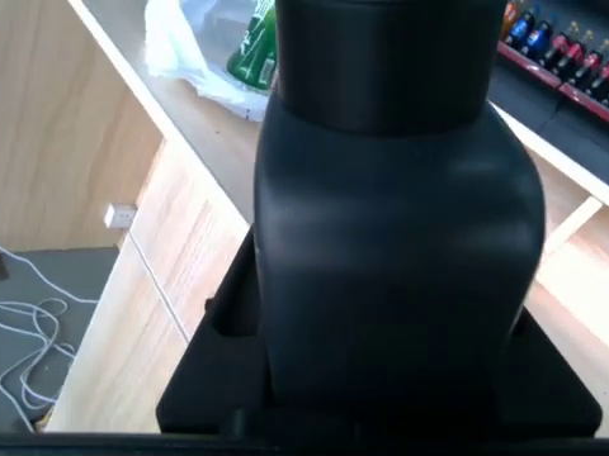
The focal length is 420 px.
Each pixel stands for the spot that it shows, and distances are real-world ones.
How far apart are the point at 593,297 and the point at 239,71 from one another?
24.13 inches

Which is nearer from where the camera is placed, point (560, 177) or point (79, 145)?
point (560, 177)

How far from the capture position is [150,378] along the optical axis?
44.6 cm

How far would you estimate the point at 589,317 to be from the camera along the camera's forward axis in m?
0.583

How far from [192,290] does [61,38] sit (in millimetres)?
983

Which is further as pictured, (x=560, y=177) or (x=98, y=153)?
(x=98, y=153)

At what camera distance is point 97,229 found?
1.503 meters

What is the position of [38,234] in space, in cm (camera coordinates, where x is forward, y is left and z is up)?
(139.8, 87.2, -2.3)

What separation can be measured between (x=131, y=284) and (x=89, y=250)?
1239mm

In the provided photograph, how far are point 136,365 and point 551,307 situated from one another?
0.545 meters

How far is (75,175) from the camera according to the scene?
1.313 m

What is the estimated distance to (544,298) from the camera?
583 mm

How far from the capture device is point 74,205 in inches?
54.64

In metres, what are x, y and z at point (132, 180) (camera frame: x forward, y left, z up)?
(1.428, 0.579, 0.161)

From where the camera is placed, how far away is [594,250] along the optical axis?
23.06 inches

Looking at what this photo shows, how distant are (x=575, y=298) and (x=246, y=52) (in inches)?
23.96

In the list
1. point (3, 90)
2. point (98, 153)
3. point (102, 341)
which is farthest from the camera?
point (98, 153)

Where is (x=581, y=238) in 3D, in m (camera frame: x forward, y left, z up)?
(0.596, -0.414, -0.016)

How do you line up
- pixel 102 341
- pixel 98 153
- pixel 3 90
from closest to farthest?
pixel 102 341 → pixel 3 90 → pixel 98 153

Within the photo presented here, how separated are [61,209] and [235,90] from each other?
3.823 feet

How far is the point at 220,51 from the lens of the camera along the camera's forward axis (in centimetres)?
60.9

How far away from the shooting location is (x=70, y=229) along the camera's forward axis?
56.90 inches

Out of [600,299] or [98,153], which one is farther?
[98,153]
